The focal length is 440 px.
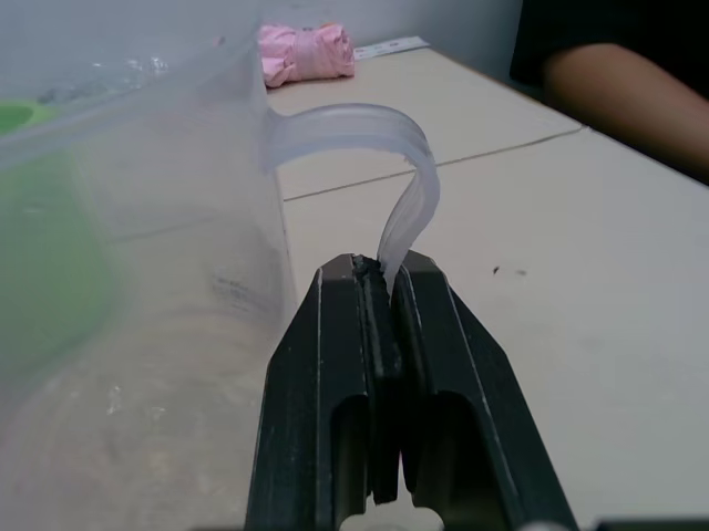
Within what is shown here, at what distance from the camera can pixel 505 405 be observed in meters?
0.058

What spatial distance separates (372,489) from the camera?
65 millimetres

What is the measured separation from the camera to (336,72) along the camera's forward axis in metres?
0.561

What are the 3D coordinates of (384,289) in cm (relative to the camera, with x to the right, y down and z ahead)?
(0.5, 0.5, 7.4)

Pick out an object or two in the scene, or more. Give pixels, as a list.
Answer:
- cup (144,300)

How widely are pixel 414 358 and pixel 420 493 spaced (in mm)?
22

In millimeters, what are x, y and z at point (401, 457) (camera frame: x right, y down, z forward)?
(7, 31, 68)

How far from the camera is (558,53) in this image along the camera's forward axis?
0.513m

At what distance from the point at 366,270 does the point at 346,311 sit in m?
0.012

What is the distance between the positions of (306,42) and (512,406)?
1.858 ft

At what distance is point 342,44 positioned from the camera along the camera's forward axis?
54.2cm

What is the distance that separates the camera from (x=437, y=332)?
0.064m

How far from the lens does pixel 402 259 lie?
7.7 centimetres

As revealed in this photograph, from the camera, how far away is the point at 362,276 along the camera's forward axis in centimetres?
7.6
